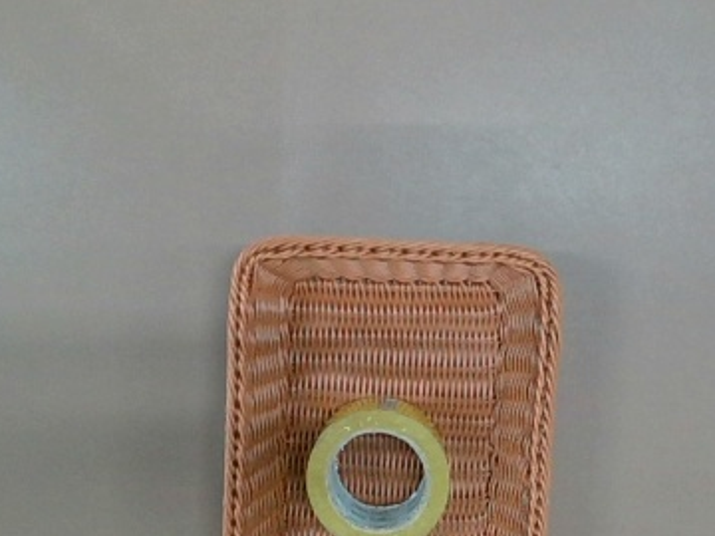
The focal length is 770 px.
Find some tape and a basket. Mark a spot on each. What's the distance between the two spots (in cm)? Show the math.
Tape: at (358, 523), depth ~ 59.2 cm
Basket: at (445, 328), depth ~ 62.9 cm
Gap in the image plane ~ 16.3 cm
Depth gap = 62.9 - 59.2 = 3.7 cm
Total distance = sqrt(gap in the image plane**2 + depth gap**2) = sqrt(16.3**2 + 3.7**2) = 16.7 cm
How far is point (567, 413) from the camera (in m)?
0.64
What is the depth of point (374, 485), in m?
0.64
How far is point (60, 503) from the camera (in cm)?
63.5
